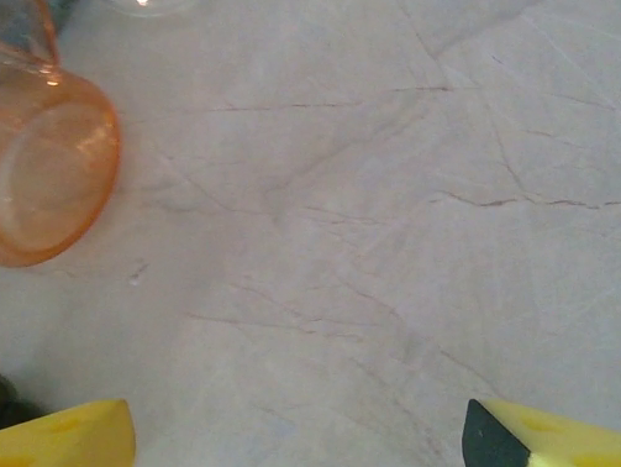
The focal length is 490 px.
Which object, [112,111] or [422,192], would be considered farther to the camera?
[112,111]

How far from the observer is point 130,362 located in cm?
21.4

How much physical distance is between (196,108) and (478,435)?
0.200 metres

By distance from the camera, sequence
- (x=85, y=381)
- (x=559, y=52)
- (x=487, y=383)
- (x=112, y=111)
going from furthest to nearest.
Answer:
(x=112, y=111)
(x=85, y=381)
(x=559, y=52)
(x=487, y=383)

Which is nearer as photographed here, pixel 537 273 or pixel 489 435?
pixel 489 435

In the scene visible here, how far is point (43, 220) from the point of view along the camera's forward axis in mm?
246

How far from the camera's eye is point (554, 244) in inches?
6.98

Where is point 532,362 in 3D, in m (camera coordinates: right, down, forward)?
(0.077, 0.045, 0.169)

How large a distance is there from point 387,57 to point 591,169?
0.095 m

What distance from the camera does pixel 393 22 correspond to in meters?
0.220

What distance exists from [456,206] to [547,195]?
0.107 feet

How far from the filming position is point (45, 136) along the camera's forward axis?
0.259m

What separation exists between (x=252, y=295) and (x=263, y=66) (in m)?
0.111

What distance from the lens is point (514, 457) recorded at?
0.245 feet

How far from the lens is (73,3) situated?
258 millimetres

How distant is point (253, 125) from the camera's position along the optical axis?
0.745ft

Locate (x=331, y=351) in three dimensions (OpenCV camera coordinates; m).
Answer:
(0.008, 0.046, 0.190)

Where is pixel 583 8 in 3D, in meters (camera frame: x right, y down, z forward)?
(0.108, -0.089, 0.197)

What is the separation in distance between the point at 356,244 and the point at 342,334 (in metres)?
0.037

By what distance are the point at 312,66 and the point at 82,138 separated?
0.128 metres

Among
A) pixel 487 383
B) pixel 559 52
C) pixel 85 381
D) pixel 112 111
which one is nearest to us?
pixel 487 383

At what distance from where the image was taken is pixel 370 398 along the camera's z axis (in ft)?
0.595
